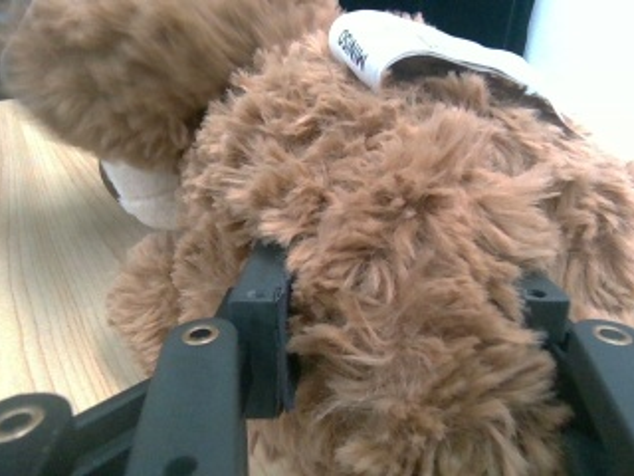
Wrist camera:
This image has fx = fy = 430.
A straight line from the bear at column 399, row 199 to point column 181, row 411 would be 0.05 m long.
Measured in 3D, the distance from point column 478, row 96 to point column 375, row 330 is 0.06 m.
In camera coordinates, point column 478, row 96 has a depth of 0.10 m.
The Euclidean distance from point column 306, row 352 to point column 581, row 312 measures 0.06 m.
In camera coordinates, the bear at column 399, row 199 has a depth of 0.08 m.
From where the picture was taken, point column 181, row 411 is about 0.06 m away.
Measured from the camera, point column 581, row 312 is 0.09 m away.
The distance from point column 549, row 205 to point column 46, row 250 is 0.24 m.
